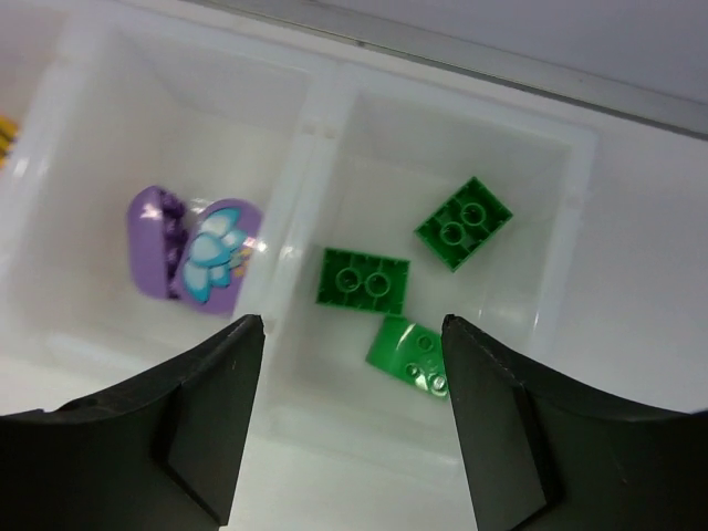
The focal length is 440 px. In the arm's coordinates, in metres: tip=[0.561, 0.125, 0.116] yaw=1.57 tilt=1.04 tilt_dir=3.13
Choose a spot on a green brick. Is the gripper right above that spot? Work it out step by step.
Green brick: pixel (472, 215)
Where the gripper would land: (351, 333)
Offset right in the picture ≈ 0.070 m
Offset up in the picture ≈ 0.066 m
Picture right, in the arm's axes = (cos(yaw), sin(yaw)) = (cos(1.57), sin(1.57)) = (0.001, 1.000)
Picture up, in the arm's axes = (-sin(yaw), cos(yaw)) = (-1.000, 0.001)
Move = offset right × picture right + offset up × picture up = 0.070 × (0.001, 1.000) + 0.066 × (-1.000, 0.001) = (-0.066, 0.070) m
New position = tip + move = (0.561, 0.125) + (-0.066, 0.070) = (0.495, 0.195) m
Length of the move = √((-0.066)² + 0.070²) = 0.096 m
Lined up (within 0.02 m)? 0.096 ≥ 0.02, so no
